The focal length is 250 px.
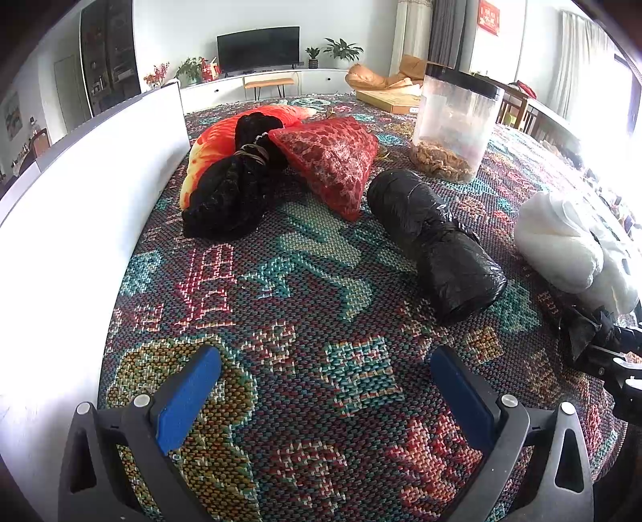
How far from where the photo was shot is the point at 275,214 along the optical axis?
0.18 metres

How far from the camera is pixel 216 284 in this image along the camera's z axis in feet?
0.45

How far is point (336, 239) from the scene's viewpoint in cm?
16.0

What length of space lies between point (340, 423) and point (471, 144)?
0.26 meters

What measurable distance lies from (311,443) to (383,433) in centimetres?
3.2

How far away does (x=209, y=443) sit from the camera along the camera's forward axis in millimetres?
83

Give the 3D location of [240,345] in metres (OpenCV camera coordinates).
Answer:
(-0.041, 0.034, 0.114)

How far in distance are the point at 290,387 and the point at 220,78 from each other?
293.1cm

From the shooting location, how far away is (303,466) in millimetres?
81

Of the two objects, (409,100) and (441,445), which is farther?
(409,100)

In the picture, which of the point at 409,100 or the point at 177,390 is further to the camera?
the point at 409,100

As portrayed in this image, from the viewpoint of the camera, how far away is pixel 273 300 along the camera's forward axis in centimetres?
13.2

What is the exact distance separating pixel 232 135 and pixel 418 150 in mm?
188

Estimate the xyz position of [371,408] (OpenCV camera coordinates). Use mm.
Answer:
(21, 59, 98)

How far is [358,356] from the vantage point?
11.3cm

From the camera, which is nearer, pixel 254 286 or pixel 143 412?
pixel 143 412

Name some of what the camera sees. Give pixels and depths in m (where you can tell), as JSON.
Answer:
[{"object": "clear jar", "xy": [454, 120]}, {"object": "black plastic-wrapped roll", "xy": [434, 241], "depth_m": 0.124}, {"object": "orange plush", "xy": [209, 140], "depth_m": 0.179}, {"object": "red patterned cushion", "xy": [333, 165], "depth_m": 0.157}, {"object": "white board", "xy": [80, 201]}]

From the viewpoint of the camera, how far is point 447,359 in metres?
0.09
